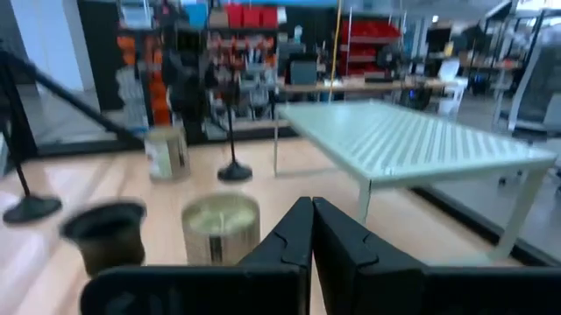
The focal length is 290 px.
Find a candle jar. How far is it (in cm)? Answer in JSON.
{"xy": [221, 217], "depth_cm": 29.4}
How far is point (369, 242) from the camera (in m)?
0.068
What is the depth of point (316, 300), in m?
0.279
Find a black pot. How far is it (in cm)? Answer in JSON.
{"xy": [102, 230], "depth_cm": 12.4}
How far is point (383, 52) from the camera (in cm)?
367.3
